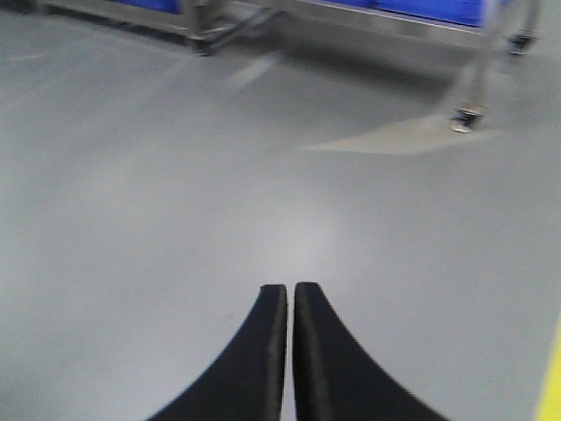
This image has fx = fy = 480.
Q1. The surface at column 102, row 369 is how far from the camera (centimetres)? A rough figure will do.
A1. Depth: 121 cm.

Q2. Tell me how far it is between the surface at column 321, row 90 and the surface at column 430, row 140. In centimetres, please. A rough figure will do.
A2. Close to 57 cm.

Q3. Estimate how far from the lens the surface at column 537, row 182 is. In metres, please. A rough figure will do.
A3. Maybe 1.58 m.

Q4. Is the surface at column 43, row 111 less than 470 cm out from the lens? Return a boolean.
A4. true

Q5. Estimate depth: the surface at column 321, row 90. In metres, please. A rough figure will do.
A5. Roughly 2.12 m.

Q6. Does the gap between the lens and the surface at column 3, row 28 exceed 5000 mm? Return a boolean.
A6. false

